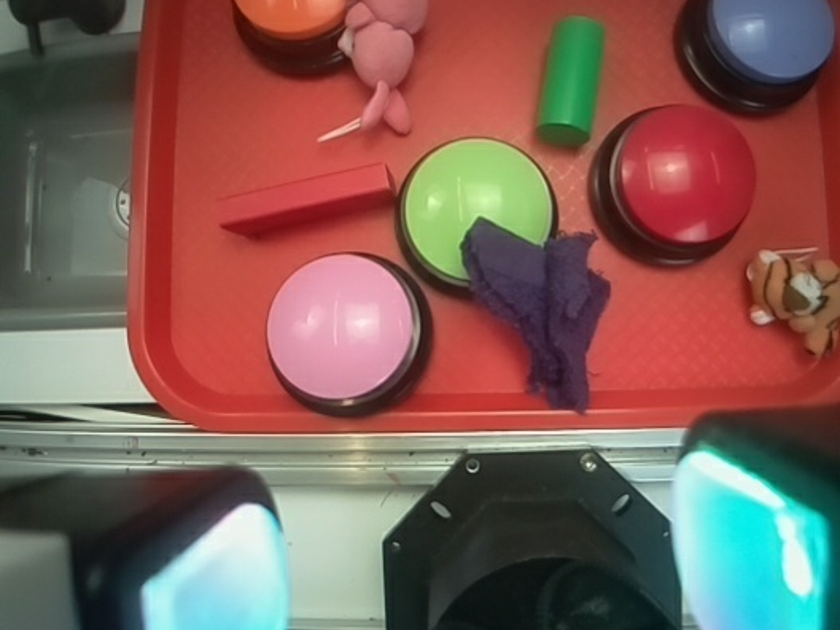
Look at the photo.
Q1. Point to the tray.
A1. 175,239

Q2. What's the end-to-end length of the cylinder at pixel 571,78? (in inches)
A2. ~2.6 in.

